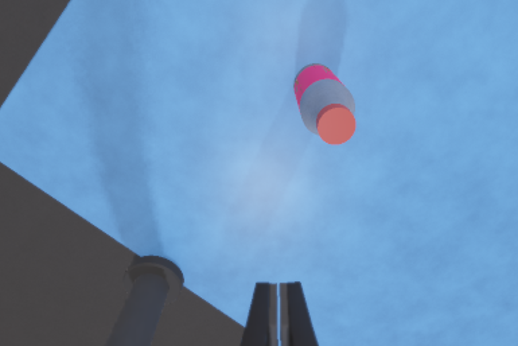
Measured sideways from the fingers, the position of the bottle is 41 mm to the right.
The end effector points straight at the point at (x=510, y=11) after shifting 252 mm to the right and 60 mm up.
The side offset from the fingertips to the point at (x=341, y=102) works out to 54 mm to the right.
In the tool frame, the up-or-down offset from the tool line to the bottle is 3 mm up.
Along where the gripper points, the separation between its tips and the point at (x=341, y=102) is 210 mm.
